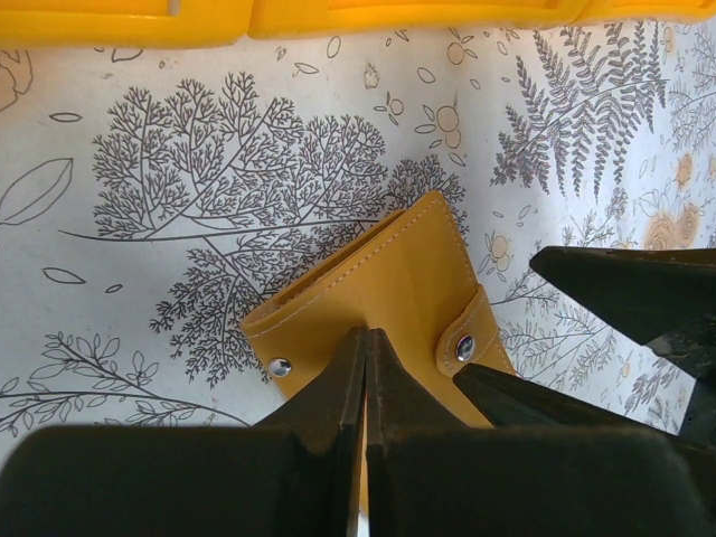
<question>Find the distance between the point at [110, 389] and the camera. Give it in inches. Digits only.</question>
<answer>4.9</answer>
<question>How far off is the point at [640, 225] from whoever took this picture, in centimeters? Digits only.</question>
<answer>27.4</answer>
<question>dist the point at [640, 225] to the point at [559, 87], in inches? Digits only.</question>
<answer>4.3</answer>
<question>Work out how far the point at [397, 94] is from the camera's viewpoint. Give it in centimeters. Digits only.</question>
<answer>16.5</answer>
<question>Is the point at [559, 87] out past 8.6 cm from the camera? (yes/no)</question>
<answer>Yes</answer>
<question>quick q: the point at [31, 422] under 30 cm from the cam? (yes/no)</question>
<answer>Yes</answer>
